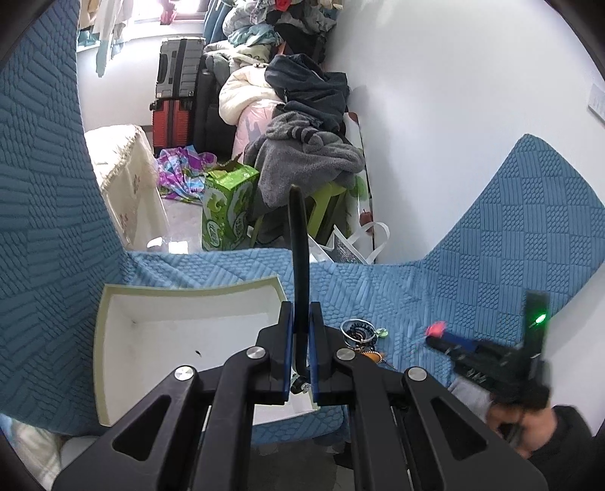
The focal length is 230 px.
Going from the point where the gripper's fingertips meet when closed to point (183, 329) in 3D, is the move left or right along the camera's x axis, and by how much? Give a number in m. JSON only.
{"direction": "left", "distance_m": 0.181}

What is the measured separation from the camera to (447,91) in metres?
0.500

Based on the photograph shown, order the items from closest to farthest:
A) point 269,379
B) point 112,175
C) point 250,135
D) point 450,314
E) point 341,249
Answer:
point 269,379, point 112,175, point 450,314, point 341,249, point 250,135

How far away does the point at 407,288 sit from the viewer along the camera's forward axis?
52.6 cm

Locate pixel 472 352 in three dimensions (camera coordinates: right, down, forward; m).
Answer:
(0.212, 0.127, 0.205)

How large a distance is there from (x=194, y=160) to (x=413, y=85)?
3.926 ft

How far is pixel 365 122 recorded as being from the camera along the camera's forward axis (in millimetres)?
883

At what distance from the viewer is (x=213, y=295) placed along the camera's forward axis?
0.279 metres

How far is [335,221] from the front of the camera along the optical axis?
967mm

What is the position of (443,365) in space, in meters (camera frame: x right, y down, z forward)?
(0.318, 0.258, 0.395)

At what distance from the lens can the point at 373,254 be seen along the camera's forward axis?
0.721 meters

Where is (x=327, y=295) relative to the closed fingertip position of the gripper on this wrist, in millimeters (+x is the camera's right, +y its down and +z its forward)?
(54, 54, 308)

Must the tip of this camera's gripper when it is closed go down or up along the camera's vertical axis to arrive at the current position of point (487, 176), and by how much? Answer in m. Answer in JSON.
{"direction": "up", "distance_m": 0.231}

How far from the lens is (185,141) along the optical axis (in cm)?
124.2

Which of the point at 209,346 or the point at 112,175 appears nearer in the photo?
the point at 209,346

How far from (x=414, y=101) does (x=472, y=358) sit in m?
0.817

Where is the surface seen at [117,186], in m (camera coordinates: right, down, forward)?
(-0.401, -0.138, 0.381)

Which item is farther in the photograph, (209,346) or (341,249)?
(341,249)

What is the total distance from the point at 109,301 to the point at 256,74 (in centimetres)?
108.8

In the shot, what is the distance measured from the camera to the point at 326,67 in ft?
3.569

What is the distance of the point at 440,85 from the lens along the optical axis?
516 mm

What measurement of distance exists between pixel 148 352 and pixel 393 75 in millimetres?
1123

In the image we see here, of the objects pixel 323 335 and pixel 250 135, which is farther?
pixel 250 135

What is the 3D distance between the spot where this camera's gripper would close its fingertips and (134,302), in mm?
258

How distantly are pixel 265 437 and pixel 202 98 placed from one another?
57.85 inches

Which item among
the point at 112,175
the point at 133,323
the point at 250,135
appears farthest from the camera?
the point at 250,135

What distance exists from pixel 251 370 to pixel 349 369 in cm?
3.3
